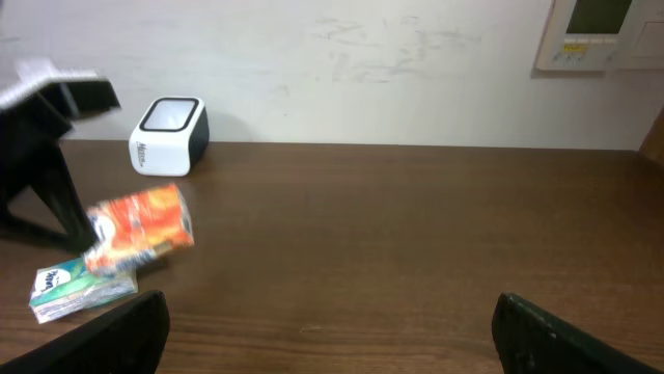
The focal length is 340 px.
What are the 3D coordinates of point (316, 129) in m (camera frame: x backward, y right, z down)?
(-0.623, -0.022, -0.104)

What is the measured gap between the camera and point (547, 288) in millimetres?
326

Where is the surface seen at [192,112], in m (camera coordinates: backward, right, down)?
(-0.529, -0.215, -0.115)

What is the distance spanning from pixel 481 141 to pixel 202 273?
0.534 meters

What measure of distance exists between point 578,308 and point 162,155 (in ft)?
1.744

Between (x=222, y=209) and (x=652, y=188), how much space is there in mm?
629

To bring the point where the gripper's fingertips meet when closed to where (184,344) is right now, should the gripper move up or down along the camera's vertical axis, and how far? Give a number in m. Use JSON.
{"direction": "down", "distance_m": 0.093}

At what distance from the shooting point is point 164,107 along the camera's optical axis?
0.539 m

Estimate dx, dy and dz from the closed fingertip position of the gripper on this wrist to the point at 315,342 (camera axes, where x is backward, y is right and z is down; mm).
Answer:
(-177, -10, 92)

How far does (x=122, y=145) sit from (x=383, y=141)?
479 millimetres

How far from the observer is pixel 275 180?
0.506 meters

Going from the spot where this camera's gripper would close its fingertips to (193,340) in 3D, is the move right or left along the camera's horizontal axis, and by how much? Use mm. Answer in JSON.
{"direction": "left", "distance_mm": 110}

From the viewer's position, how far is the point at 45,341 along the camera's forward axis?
0.269 m

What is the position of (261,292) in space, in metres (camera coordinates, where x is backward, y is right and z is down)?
(-0.317, -0.063, 0.101)

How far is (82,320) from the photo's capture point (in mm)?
287

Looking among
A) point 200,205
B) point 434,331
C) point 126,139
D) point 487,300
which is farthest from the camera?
point 126,139

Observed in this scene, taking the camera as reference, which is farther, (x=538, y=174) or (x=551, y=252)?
(x=538, y=174)

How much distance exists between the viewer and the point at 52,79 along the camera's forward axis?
0.765ft

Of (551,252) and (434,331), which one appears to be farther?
(551,252)

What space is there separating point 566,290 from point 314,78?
45.7cm

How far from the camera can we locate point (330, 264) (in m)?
0.351

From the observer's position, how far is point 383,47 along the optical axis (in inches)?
21.53

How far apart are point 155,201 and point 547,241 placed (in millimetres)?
420

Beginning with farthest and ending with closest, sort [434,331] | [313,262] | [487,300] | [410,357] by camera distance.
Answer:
[313,262]
[487,300]
[434,331]
[410,357]

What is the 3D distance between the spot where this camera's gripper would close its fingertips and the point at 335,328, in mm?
208

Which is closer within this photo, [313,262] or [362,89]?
[313,262]

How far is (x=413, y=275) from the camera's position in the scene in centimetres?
33.9
